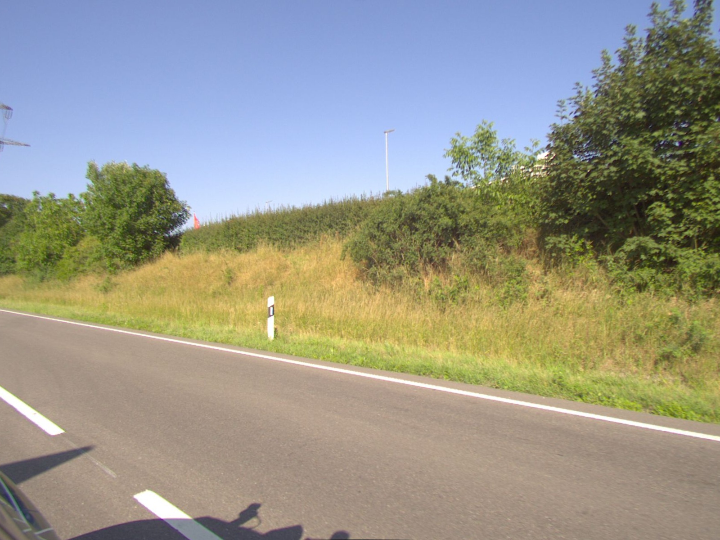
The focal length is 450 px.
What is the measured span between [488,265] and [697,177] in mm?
4343

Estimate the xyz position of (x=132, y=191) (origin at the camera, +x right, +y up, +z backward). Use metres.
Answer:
(-13.91, 4.64, -27.51)

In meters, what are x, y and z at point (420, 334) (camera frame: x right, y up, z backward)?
(1.21, -1.24, -8.93)

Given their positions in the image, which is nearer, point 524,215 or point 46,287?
point 524,215

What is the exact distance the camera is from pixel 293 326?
11812mm

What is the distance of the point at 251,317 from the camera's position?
13.3 m

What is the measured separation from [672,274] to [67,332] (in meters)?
14.7

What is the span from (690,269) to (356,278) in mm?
8837

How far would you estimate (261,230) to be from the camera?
2273cm

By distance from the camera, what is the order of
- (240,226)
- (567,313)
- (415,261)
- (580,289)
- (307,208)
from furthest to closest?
(240,226) → (307,208) → (415,261) → (580,289) → (567,313)

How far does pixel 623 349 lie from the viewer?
768 cm

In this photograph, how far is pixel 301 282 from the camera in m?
15.6

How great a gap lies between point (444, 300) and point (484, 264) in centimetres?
142

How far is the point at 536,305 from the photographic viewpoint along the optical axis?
29.1ft

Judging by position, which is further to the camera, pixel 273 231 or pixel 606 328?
pixel 273 231

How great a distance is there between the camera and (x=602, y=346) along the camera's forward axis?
795 cm

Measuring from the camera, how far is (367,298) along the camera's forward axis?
1238 centimetres

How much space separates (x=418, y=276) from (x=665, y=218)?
19.2ft

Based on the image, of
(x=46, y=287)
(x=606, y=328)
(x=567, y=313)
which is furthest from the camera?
(x=46, y=287)

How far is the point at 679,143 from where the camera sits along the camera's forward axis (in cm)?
911

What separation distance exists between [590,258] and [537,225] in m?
1.81

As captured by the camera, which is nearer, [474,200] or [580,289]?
[580,289]

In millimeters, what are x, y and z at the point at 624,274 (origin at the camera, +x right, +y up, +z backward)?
(5293, -80, -8938)
